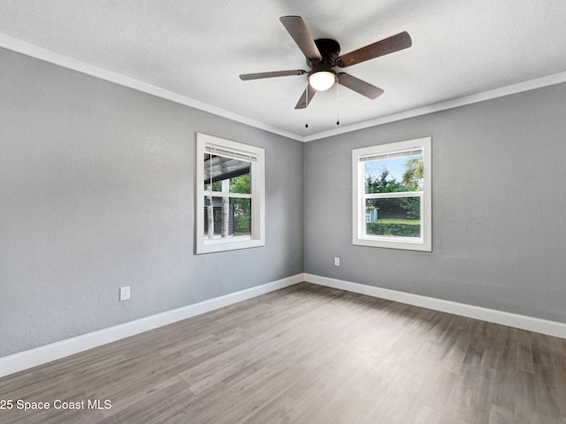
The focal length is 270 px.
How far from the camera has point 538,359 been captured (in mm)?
2084

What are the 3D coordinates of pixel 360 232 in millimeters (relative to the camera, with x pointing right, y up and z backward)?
(1184, -312, -4003)

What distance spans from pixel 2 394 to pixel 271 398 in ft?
5.87

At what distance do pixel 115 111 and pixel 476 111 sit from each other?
383 centimetres

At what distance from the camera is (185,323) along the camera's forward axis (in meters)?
2.96

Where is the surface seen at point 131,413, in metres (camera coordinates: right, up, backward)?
(-0.91, -1.21, -1.65)

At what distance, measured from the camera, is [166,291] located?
2.97 metres

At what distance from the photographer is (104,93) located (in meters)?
2.58

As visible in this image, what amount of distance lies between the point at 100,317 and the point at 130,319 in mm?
265

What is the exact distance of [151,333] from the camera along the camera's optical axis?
2735mm

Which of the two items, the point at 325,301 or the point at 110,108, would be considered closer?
the point at 110,108

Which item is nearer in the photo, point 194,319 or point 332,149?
point 194,319

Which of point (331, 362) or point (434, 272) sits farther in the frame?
point (434, 272)

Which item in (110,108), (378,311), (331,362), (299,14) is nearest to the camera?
(299,14)

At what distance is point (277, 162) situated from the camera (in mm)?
4243

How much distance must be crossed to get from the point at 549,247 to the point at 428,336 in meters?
1.48

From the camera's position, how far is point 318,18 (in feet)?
6.00

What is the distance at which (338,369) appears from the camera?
204 cm

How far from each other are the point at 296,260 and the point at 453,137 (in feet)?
9.48

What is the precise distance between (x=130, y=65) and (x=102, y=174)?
3.41ft

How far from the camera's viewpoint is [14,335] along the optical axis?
214 cm

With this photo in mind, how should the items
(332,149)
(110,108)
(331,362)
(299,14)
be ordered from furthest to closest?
(332,149), (110,108), (331,362), (299,14)

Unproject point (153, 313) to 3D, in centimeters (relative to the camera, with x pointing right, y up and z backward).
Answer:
(-135, -106, -287)
